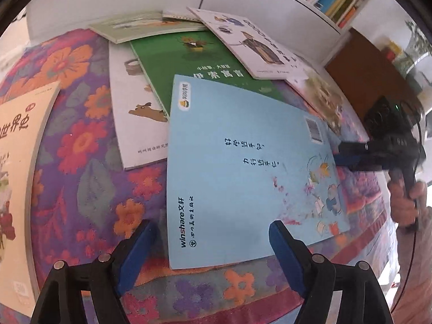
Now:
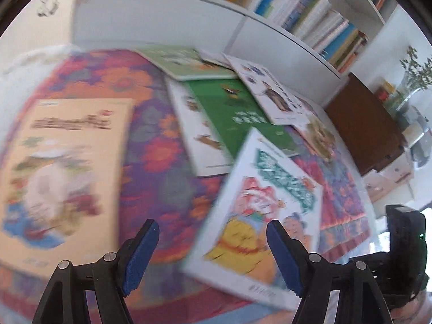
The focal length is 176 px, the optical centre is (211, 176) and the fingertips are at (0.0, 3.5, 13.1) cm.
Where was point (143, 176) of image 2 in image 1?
[56, 181]
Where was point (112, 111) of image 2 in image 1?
[36, 103]
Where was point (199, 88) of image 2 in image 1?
[146, 46]
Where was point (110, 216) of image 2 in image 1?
[24, 238]
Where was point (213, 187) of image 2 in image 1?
[148, 183]
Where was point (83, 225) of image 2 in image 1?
[6, 251]
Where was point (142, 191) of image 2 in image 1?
[52, 202]
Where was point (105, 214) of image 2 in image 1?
[21, 236]
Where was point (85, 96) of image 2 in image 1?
[19, 94]
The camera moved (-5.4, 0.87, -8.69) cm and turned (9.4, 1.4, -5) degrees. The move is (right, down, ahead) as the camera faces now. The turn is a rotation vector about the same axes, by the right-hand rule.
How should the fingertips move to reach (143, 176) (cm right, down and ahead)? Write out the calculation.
Same point in image 1: (56, 181)
Lens distortion: too large to triangulate
Depth: about 18.2 cm
Right of the camera: about -7.5 cm
Down from the camera: about 0.0 cm
Offset = (right, down, depth) - fingertips = (-7.5, 0.0, 18.2) - (0.0, 3.5, 13.1) = (-7.5, -3.5, 5.1) cm
Between the fingers? no
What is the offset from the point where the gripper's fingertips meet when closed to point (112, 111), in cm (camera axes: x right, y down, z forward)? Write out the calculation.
Same point in image 1: (36, 103)
Lens distortion: too large to triangulate
Depth: about 20.7 cm
Right of the camera: about -13.9 cm
Down from the camera: about -9.2 cm
Offset = (right, down, depth) - fingertips = (-13.9, -9.2, 20.7) - (0.0, 3.5, 13.1) = (-13.9, -12.7, 7.6) cm
Between the fingers? no
